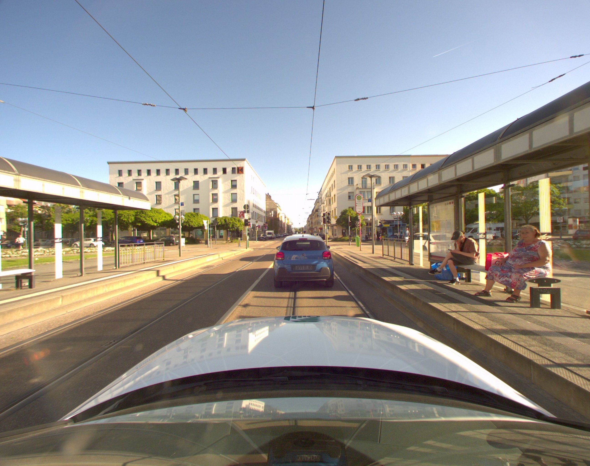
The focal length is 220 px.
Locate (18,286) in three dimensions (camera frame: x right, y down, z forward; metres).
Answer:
(-7.49, 1.45, 5.89)

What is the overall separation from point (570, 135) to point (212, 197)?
169ft

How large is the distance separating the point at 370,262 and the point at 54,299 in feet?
28.3

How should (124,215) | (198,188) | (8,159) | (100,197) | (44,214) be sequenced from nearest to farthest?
(8,159)
(100,197)
(124,215)
(198,188)
(44,214)

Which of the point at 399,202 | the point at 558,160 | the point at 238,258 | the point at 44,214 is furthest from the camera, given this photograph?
the point at 44,214

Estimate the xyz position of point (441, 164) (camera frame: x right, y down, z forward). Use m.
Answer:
(2.88, -1.35, 4.48)

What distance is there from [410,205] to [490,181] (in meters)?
3.86

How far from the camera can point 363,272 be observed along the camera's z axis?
7478mm

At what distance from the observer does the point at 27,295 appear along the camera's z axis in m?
4.66

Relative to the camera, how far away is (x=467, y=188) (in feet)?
18.3

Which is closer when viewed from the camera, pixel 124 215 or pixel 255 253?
pixel 255 253

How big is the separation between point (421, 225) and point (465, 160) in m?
4.28

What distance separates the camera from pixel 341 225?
40.3 m

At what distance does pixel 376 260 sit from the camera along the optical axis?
9.26 meters

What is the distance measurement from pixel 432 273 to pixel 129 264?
12.1 meters

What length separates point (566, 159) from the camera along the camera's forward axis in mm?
3492

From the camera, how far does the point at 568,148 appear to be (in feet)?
11.2

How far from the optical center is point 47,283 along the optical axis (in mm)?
6037

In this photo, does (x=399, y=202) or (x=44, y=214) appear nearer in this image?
(x=399, y=202)

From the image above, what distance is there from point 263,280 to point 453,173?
19.2 feet

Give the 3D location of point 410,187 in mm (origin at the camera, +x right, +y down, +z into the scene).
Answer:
(2877, -1117, 5701)

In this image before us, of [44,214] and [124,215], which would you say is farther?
[44,214]

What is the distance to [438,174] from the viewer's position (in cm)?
451
